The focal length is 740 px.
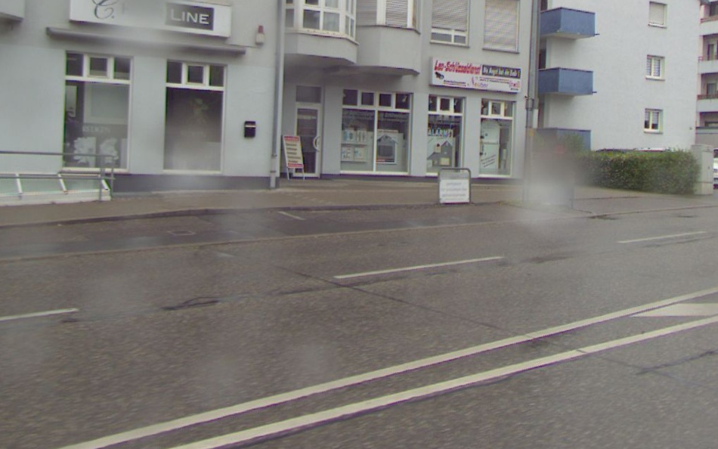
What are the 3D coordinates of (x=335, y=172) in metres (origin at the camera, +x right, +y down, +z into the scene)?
(-0.68, -1.40, 20.83)

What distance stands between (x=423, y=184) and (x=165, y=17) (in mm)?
7694

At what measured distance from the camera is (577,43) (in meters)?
35.8

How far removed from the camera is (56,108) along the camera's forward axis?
14914 millimetres

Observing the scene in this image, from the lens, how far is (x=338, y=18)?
61.1 ft

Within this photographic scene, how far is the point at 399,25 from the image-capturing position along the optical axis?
2014 centimetres

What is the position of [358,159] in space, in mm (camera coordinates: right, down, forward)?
(-22, -1892, 22549)

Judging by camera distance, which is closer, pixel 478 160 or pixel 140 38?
pixel 140 38

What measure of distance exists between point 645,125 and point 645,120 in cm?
41

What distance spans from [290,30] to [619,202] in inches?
351

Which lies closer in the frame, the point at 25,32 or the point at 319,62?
the point at 25,32

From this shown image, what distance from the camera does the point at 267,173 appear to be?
17.3 meters

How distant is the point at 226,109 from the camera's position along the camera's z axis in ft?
54.8

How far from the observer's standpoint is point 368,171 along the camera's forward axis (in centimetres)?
2215

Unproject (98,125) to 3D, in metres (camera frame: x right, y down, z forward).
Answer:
(-5.60, -2.02, 15.61)

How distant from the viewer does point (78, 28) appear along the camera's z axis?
1470 cm

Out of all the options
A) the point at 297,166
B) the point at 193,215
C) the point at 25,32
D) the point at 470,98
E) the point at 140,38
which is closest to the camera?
the point at 193,215

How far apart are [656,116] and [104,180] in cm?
3206

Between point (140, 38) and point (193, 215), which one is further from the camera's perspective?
point (140, 38)

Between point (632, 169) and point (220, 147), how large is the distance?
15710 mm

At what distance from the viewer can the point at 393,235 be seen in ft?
37.6

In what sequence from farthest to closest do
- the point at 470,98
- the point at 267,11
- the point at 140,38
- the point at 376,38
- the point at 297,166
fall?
the point at 470,98, the point at 297,166, the point at 376,38, the point at 267,11, the point at 140,38

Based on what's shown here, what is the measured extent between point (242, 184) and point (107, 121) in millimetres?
3217
